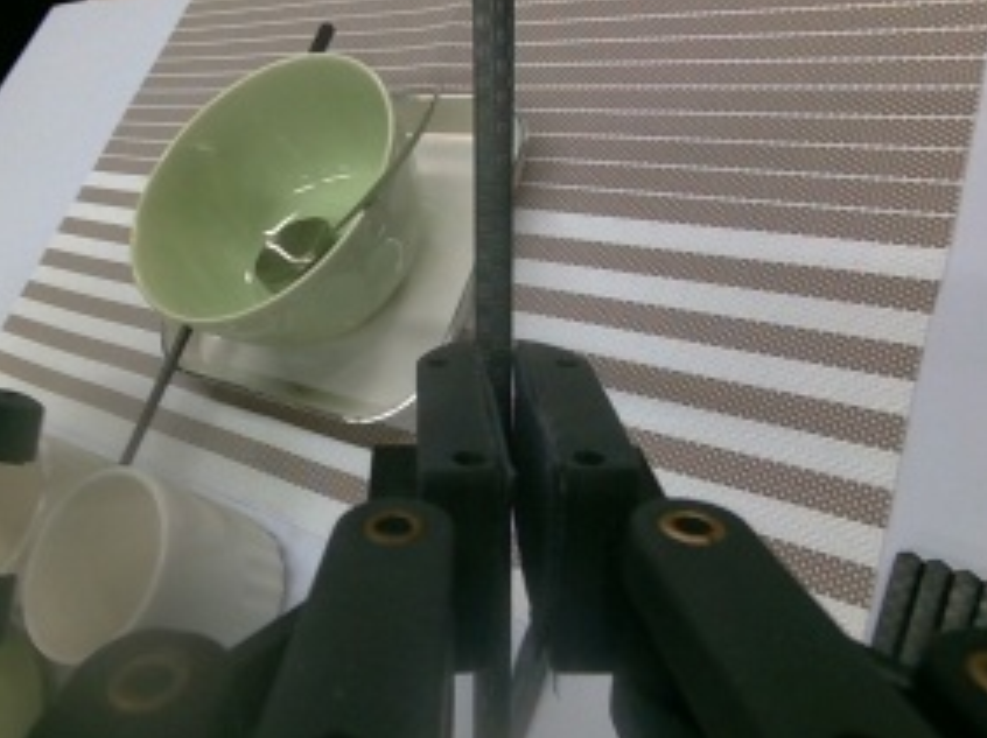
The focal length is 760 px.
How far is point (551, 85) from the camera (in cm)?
33.2
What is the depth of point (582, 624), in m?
0.079
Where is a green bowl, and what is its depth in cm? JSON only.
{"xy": [278, 155], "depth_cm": 33.7}
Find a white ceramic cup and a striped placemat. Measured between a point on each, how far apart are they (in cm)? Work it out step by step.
White ceramic cup: at (124, 533), depth ≈ 27.0 cm
Striped placemat: at (754, 71), depth ≈ 29.1 cm
Offset in the image plane ≈ 29.0 cm
Depth offset = 29.1 - 27.0 = 2.1 cm
Straight-line distance = √(offset in the image plane² + depth offset²) = √(29.0² + 2.1²) = 29.1 cm
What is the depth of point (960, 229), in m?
0.234
